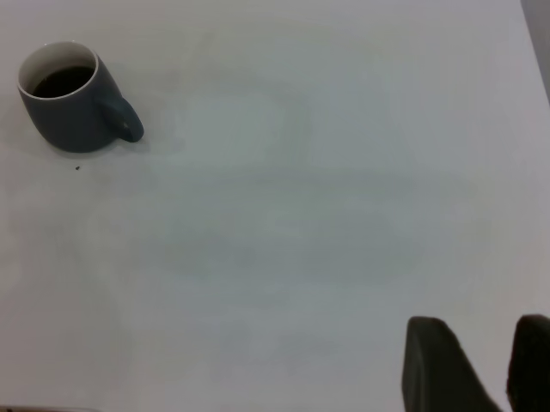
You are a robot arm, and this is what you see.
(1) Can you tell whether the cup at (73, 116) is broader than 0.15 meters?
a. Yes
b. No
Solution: b
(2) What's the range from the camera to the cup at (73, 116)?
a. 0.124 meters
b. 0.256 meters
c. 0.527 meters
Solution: c
